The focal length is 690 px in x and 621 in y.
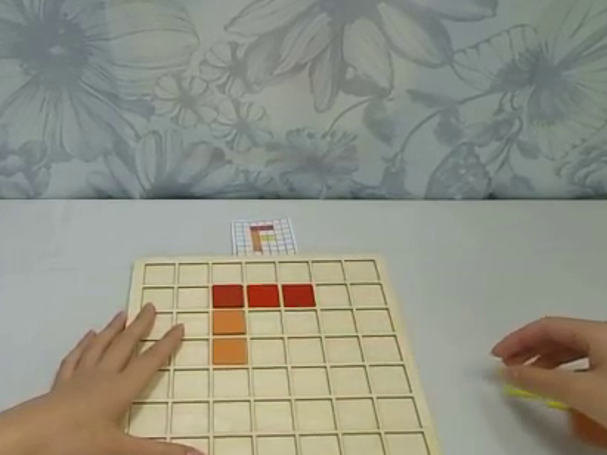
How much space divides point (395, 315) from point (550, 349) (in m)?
0.121

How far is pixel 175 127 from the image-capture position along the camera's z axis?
2.108ft

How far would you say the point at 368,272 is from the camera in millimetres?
618

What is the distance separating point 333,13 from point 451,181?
9.18 inches

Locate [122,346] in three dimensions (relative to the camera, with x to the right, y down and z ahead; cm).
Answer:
(-13.8, 10.1, 52.8)

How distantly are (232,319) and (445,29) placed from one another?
1.034ft

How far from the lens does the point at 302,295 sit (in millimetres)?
594

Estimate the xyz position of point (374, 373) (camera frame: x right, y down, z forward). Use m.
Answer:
(0.051, 0.119, 0.540)

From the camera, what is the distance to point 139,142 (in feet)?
2.120

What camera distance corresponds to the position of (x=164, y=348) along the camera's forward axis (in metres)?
0.530

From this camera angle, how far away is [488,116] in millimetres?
631

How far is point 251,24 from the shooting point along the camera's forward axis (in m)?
0.564

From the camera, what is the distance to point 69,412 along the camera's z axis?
1.456ft

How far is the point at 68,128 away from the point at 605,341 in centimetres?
47.5

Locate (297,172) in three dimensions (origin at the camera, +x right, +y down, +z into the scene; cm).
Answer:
(-0.7, -6.1, 68.5)

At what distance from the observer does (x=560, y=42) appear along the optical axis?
0.588 m
